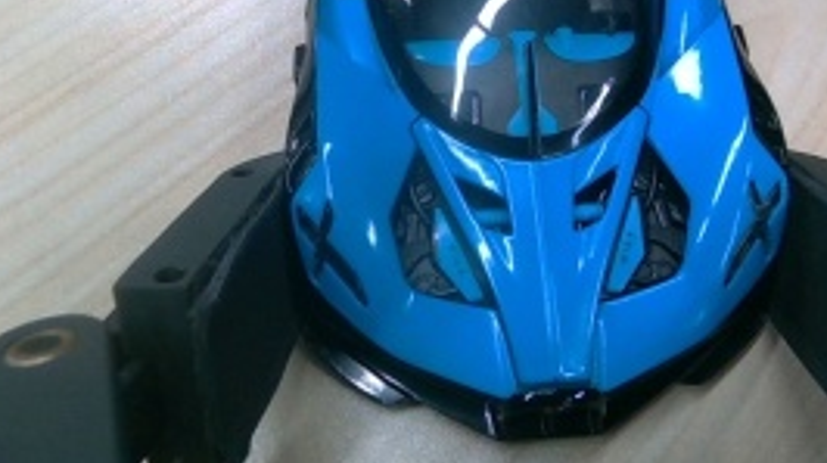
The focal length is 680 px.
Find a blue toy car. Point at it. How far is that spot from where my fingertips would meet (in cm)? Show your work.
Where the fingertips would meet: at (527, 197), depth ≈ 11.4 cm
Blue toy car: at (539, 194), depth ≈ 7.9 cm
Ahead = object depth - fingertip depth = 7.9 - 11.4 = -3.5 cm
Right of the fingertips ≈ -0.1 cm
Down from the fingertips ≈ -0.3 cm
Straight-line distance = sqrt(ahead^2 + right^2 + down^2) = sqrt((-3.5)^2 + (-0.1)^2 + (-0.3)^2) = 3.5 cm
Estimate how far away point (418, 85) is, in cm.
8.6
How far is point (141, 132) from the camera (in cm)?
11.9
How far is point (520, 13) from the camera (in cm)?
8.8
